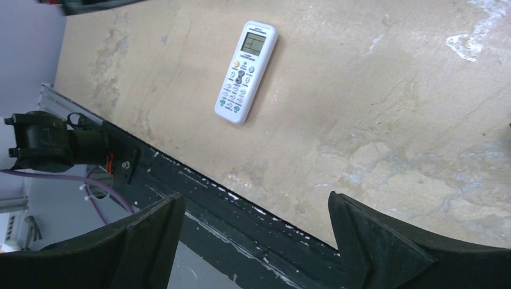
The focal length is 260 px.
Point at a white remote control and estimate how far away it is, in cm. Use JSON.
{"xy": [260, 34], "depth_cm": 33.0}
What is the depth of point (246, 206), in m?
0.360
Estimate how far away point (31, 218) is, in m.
0.632
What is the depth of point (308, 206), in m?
0.321
